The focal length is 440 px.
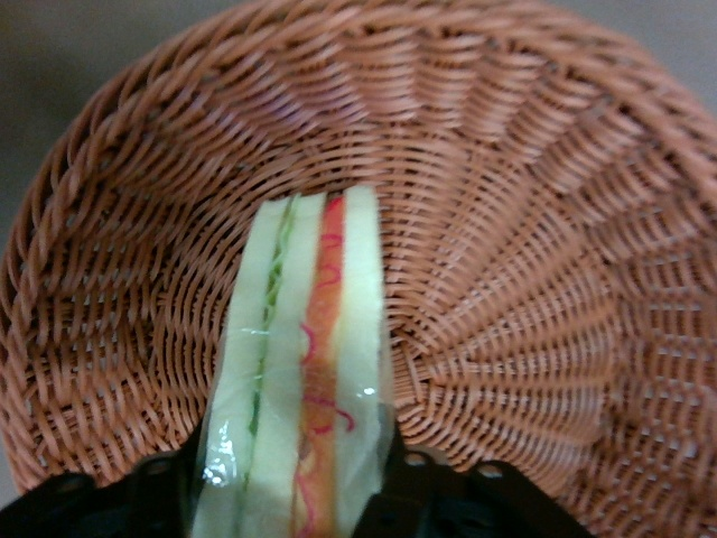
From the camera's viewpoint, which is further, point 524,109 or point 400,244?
point 400,244

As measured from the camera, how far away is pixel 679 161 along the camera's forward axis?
0.457 ft

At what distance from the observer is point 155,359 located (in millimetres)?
205

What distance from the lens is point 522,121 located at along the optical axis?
0.528ft

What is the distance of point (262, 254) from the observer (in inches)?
6.10

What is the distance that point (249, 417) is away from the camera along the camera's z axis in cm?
12.2

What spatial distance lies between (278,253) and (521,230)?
0.334 ft

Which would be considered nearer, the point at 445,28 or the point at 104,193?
the point at 445,28

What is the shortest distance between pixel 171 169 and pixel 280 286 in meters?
0.068

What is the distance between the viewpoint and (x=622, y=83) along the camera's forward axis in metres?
0.132

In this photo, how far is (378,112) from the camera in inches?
6.75

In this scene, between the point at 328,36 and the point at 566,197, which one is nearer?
the point at 328,36

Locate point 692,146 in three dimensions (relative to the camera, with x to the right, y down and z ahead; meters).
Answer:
(0.104, -0.040, 0.136)

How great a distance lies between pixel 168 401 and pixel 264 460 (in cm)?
11.7

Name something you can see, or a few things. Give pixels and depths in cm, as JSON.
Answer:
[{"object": "sandwich", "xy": [301, 370], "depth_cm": 12.7}]

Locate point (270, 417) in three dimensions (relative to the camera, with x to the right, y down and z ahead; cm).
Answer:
(-2.5, 4.0, 12.1)

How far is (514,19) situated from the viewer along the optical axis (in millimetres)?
130

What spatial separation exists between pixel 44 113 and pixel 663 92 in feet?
0.792
